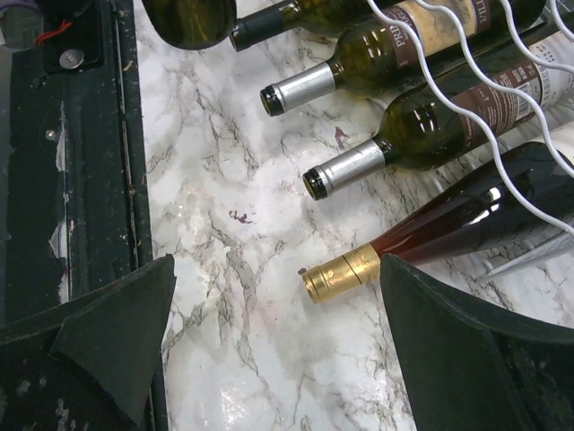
### Sorting by position in the frame with the highest in the image listed first, which of the gold cap located at 355,268 or the olive-green wine bottle located at 421,135 comes first?
the olive-green wine bottle

### In a NumPy image array indexed as img[row, col] with row 0 at the top, is the row index of the olive-green wine bottle located at 421,135 larger than that of the gold cap located at 355,268?
no

